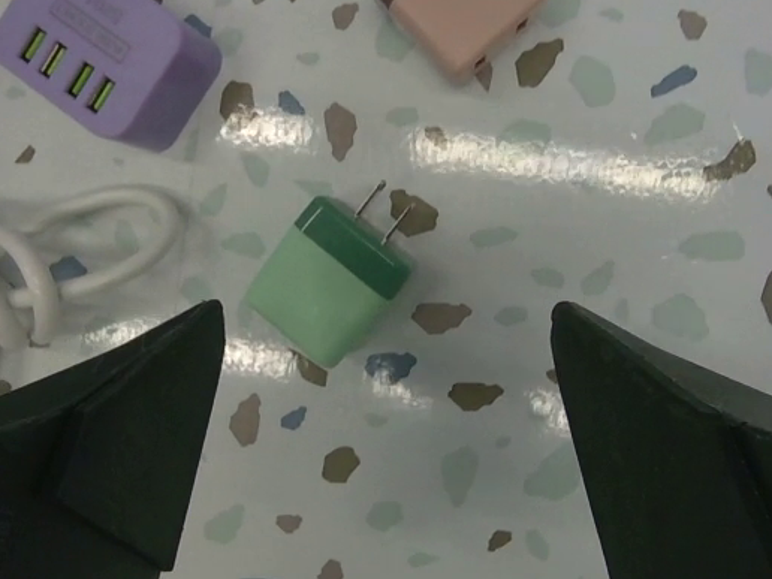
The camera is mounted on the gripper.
From the gripper, is the green plug toward the left or right edge of the image?
left
The purple power strip doesn't move. Which way, right or left, does the green plug need to travel in the image to reach it?
left
To land on the green plug, should the purple power strip move up or down on screen?
down
